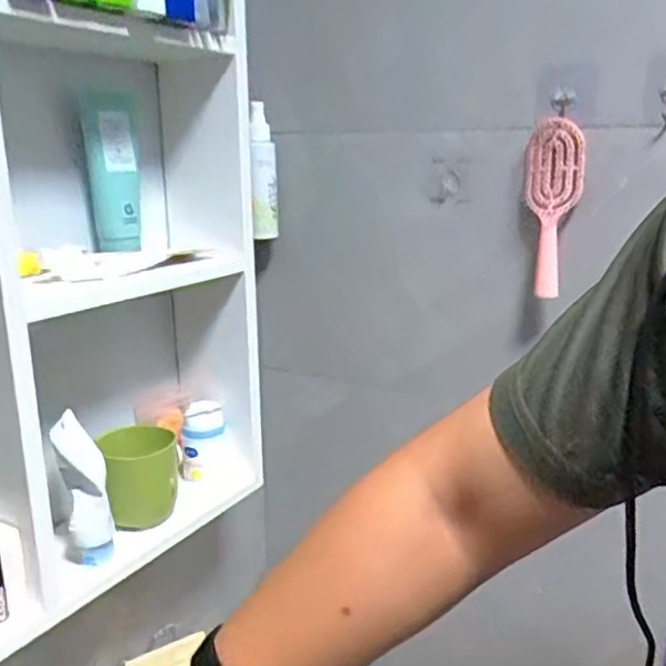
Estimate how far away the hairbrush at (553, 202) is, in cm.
64.3
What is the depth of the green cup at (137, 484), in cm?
63.9
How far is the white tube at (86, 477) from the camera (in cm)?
56.9
